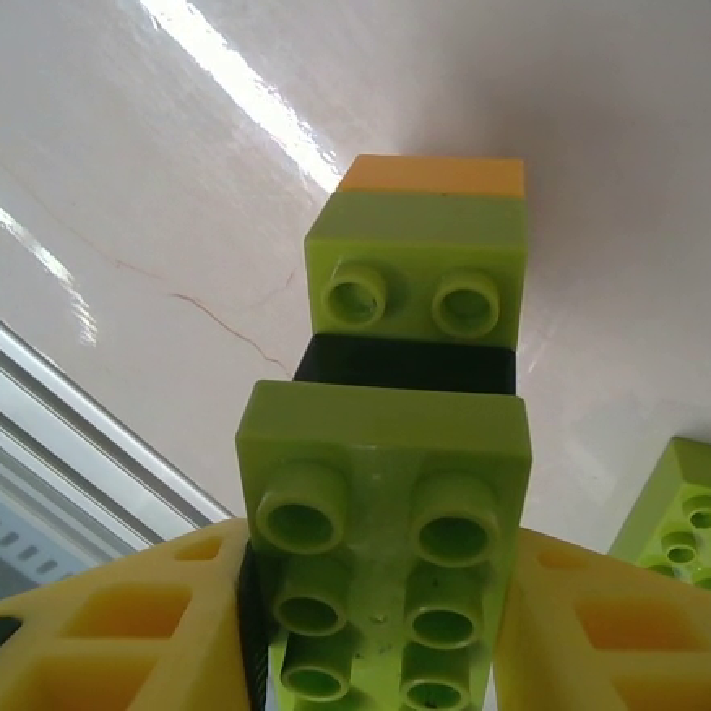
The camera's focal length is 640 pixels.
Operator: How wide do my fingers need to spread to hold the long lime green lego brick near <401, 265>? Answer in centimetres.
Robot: Roughly 3.0 centimetres.
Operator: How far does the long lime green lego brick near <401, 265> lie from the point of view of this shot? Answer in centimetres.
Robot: Roughly 8.9 centimetres.
